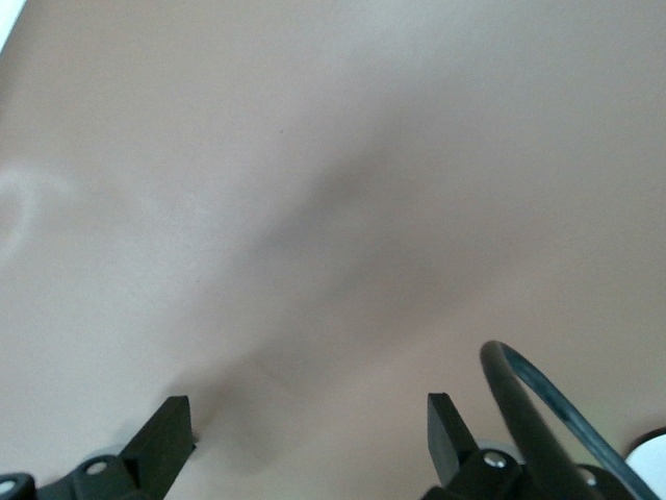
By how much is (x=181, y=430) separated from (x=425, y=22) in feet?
1.346

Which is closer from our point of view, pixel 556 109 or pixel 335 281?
pixel 556 109

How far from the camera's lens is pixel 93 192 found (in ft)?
1.719

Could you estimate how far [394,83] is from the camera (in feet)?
1.388

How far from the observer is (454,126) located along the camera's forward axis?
435 mm

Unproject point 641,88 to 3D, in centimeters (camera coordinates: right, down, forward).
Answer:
(30.4, -16.3, 39.7)

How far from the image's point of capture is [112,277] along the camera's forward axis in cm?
58.1

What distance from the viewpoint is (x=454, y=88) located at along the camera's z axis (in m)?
0.418

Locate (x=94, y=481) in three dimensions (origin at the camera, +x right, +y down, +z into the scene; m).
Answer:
(-0.061, 0.058, 0.100)

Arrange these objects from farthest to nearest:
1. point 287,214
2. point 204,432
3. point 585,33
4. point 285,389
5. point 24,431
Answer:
point 24,431 → point 204,432 → point 285,389 → point 287,214 → point 585,33

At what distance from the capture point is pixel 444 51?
0.404 metres

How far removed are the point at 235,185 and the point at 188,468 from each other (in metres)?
0.589

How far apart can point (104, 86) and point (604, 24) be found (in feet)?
1.733

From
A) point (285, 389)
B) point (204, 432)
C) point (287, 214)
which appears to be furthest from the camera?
point (204, 432)

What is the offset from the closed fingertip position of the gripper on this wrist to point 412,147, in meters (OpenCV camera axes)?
(0.097, -0.176, 0.286)

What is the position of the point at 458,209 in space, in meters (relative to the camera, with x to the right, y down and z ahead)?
(0.145, -0.049, 0.475)

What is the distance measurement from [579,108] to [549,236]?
5.70 inches

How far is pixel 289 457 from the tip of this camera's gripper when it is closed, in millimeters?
637

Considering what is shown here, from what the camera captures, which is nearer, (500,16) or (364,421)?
(500,16)

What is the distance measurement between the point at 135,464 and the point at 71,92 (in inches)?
19.77

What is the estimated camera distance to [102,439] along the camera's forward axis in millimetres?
759

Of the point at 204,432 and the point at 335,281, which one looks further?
the point at 204,432

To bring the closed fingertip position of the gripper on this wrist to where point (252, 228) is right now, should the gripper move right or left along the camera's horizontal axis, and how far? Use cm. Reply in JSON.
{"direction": "left", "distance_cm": 9.7}

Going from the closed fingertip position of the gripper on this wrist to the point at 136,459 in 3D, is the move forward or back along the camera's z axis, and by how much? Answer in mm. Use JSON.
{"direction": "back", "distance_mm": 50}

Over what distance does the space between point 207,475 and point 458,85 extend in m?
0.795

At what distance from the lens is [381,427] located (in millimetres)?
652

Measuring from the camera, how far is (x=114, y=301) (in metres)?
0.601
